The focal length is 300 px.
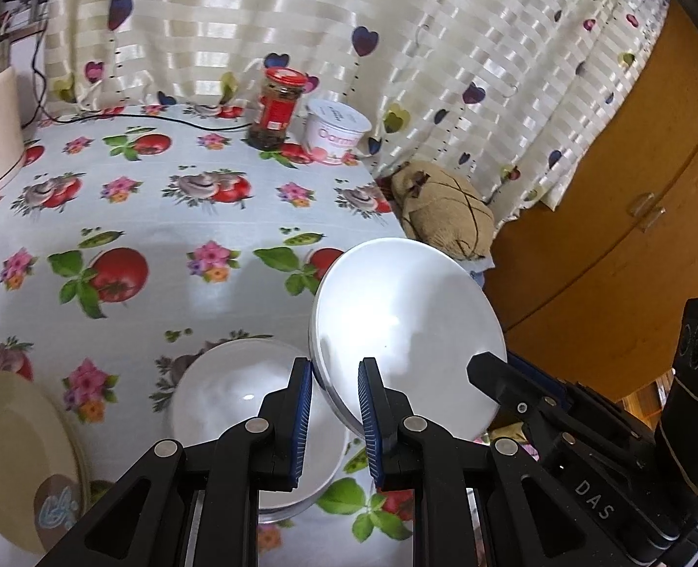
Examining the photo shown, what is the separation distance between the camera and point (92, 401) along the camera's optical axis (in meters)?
0.164

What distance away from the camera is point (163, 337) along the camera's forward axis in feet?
0.743

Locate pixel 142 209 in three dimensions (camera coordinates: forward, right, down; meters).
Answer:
(0.286, -0.241, -0.090)

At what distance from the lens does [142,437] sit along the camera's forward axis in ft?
0.564

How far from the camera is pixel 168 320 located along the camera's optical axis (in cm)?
23.7

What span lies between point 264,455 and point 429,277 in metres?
0.140

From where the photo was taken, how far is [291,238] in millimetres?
357

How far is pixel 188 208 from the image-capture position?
0.316 meters

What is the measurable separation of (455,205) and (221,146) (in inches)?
20.22

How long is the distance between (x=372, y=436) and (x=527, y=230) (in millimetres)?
1006

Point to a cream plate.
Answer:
(17, 456)

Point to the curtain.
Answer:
[285, 27]

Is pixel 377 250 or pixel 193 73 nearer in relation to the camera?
pixel 377 250

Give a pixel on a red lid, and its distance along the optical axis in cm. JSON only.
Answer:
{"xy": [287, 76], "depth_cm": 35.3}

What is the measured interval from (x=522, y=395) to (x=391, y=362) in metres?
0.079

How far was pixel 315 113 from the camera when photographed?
42.2 cm

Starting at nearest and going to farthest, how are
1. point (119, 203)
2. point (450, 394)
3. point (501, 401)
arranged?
point (501, 401)
point (450, 394)
point (119, 203)

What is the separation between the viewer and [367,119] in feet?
1.737

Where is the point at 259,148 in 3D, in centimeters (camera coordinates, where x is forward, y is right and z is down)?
(44.0, -14.3, -22.2)

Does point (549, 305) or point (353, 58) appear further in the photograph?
point (549, 305)

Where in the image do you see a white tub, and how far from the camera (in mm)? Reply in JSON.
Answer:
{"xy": [334, 132], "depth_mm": 436}
